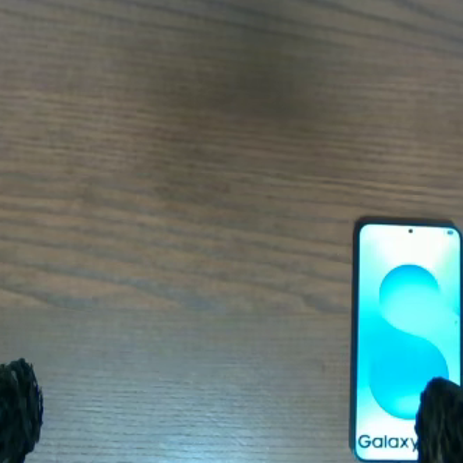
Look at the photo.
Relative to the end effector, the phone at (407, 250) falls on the right.
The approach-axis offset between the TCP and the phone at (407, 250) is 203 millimeters.
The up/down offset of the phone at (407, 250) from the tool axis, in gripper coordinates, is 65 millimeters down.
